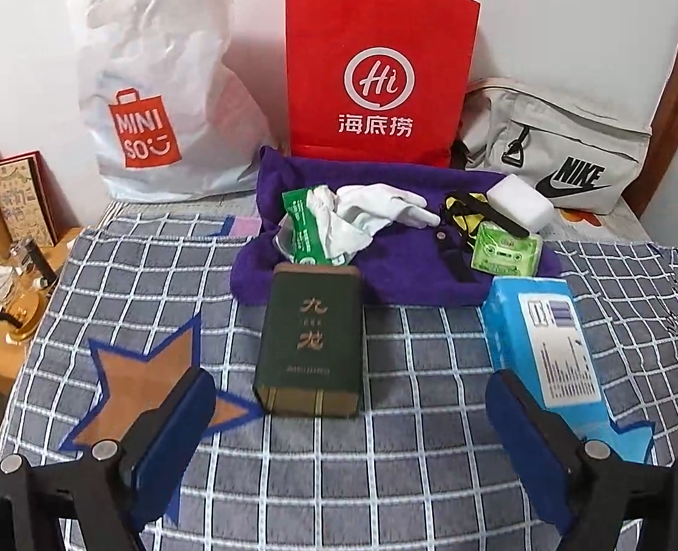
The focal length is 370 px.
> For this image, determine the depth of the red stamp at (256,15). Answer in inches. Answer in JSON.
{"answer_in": null}
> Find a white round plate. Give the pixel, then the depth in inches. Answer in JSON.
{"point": null, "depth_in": null}
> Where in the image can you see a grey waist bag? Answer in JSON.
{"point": [557, 142]}
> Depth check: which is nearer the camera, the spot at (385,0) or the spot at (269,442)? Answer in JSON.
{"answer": "spot at (269,442)"}
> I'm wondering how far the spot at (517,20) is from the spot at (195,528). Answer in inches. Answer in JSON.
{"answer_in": 28.7}
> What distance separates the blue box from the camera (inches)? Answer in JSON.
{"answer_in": 11.4}
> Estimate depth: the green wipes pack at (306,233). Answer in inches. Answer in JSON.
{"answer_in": 15.9}
